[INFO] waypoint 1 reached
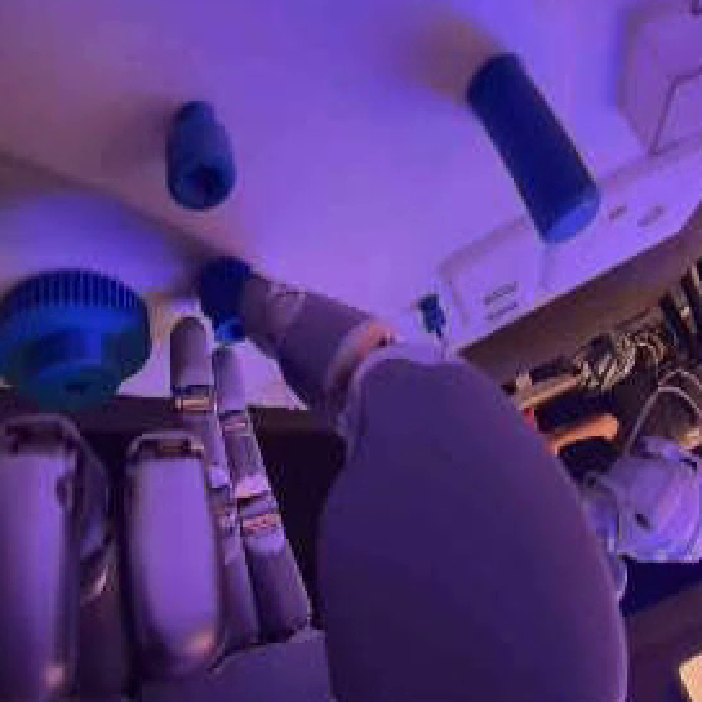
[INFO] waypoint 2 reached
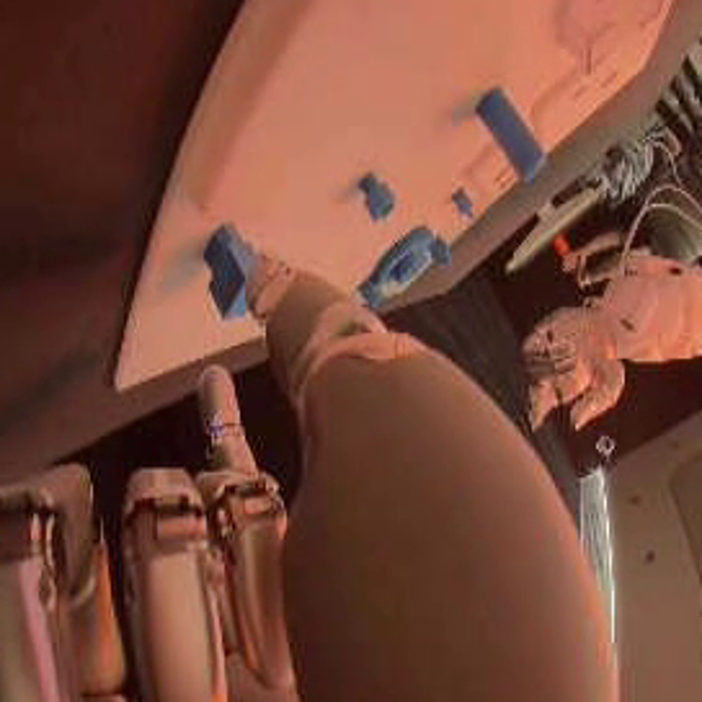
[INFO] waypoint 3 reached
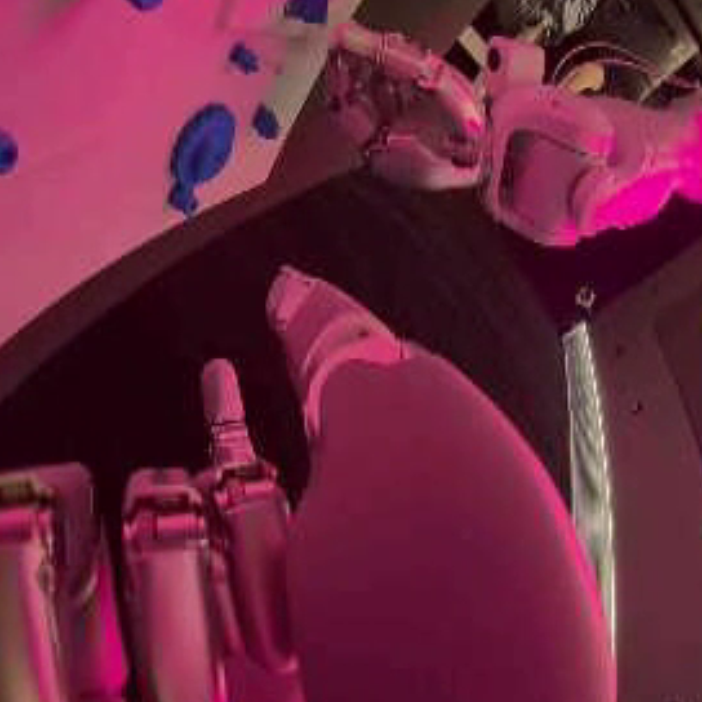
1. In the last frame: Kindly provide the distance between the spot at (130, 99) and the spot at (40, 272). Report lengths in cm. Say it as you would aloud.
Eleven centimetres
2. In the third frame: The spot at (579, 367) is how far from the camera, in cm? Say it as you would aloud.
Two hundred twelve centimetres
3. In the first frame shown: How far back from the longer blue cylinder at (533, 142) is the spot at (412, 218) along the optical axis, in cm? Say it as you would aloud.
Six centimetres
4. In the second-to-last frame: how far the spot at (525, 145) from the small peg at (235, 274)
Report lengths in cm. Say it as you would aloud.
Thirteen centimetres
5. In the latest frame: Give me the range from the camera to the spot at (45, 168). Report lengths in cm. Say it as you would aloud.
Thirteen centimetres
